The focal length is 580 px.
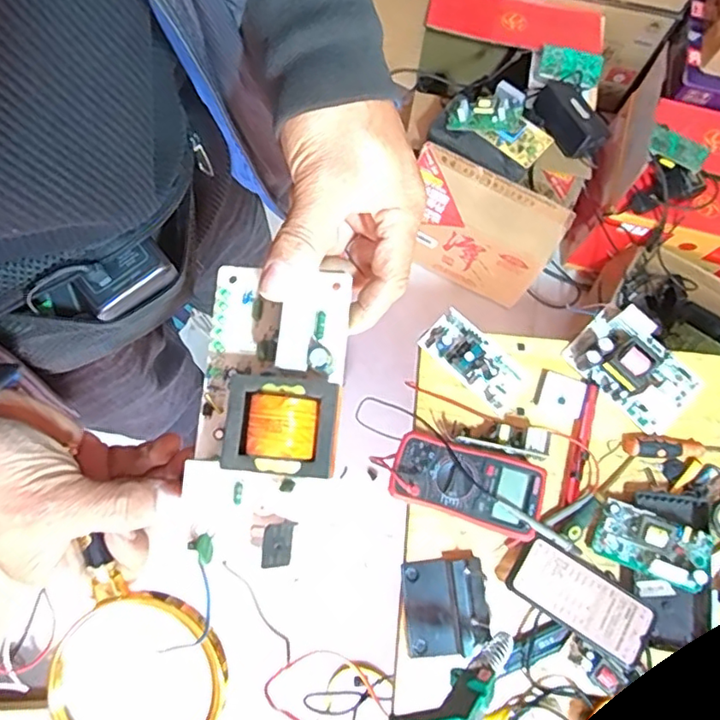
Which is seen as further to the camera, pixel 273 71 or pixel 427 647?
pixel 427 647

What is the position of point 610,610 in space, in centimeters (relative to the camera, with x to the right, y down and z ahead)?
(29.1, 29.1, 67.9)

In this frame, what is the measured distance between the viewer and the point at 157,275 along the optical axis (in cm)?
35.0

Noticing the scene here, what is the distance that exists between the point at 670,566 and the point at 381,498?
2.256 feet

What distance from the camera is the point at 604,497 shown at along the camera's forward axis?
0.733m

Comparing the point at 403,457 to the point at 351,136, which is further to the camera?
the point at 403,457

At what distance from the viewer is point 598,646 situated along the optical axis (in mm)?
666

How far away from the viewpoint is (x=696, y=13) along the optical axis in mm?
1208

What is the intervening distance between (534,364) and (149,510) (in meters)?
0.596

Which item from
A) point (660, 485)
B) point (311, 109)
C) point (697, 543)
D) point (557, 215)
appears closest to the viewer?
point (311, 109)

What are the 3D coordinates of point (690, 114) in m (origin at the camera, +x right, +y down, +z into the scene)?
(0.684, -0.509, 1.209)

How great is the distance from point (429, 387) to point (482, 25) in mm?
923

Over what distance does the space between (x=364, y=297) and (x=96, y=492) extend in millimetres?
167

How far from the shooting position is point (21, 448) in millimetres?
273

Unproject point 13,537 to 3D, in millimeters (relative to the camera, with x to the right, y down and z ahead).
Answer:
(-162, 83, 273)

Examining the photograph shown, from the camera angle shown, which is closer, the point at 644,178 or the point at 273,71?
the point at 273,71

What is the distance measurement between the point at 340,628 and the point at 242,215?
90.9 centimetres

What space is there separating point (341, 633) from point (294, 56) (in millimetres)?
1126

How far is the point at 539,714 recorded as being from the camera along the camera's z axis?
67.3 centimetres

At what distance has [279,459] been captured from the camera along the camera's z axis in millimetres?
282

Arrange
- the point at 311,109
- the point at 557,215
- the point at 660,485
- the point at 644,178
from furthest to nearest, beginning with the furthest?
the point at 644,178 > the point at 557,215 > the point at 660,485 > the point at 311,109

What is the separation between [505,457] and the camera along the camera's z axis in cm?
71.7

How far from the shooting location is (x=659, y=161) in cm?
111.4
